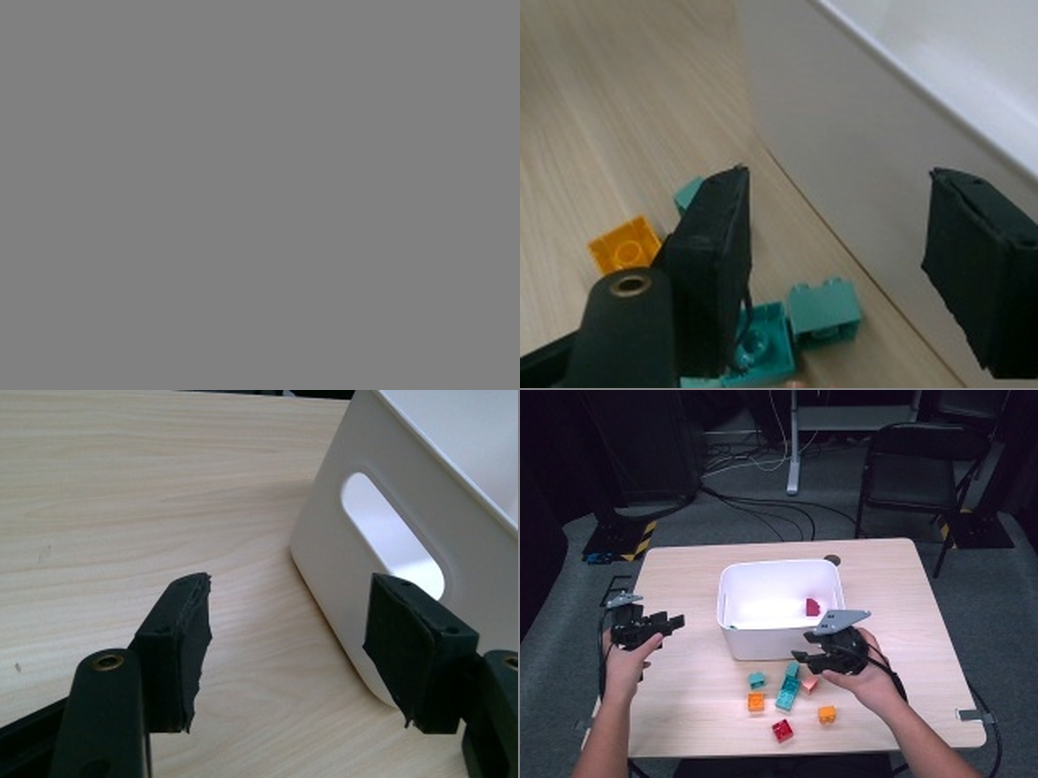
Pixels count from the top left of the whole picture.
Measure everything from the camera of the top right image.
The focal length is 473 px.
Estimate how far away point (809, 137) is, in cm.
21.9
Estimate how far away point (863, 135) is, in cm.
16.9
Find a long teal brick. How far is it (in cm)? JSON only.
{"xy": [759, 345], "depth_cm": 21.6}
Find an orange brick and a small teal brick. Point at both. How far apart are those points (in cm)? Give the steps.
Orange brick: at (625, 243), depth ≈ 24.1 cm
Small teal brick: at (824, 308), depth ≈ 21.1 cm
Offset in the image plane ≈ 10.3 cm
Depth offset = 24.1 - 21.1 = 3.0 cm
Distance = √(offset in the image plane² + depth offset²) = √(10.3² + 3.0²) = 10.7 cm
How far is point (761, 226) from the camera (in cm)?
27.2
